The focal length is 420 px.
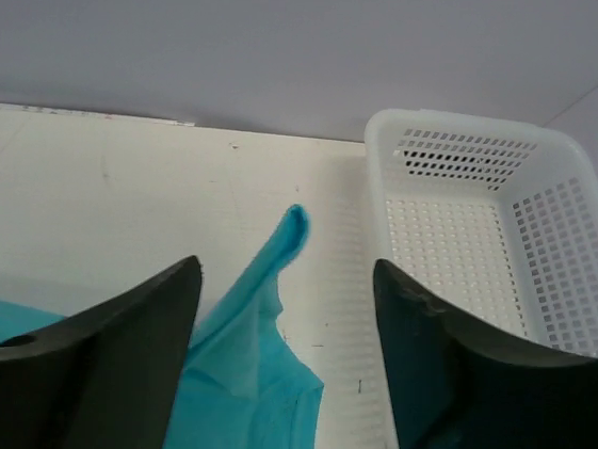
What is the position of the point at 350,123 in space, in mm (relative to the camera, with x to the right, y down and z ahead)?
(58, -116, 476)

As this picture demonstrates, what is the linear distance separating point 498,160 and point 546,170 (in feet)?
0.185

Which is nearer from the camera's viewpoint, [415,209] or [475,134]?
[475,134]

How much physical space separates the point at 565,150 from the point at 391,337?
435 millimetres

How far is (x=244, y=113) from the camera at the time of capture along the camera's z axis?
0.453 meters

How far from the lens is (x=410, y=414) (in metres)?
0.101

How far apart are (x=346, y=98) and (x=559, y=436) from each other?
1.378 ft

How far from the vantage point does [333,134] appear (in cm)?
49.4

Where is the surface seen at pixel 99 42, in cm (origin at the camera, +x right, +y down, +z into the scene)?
(-16.9, -15.4, 35.1)

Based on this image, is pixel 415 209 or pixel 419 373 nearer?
pixel 419 373

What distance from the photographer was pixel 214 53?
14.63 inches

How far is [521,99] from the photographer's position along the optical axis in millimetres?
456

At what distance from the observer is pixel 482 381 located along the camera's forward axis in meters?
0.063

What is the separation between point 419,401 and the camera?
3.69 inches

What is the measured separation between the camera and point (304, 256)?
0.429 m

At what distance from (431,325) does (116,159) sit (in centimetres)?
39.8

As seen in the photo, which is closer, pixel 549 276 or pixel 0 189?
pixel 0 189
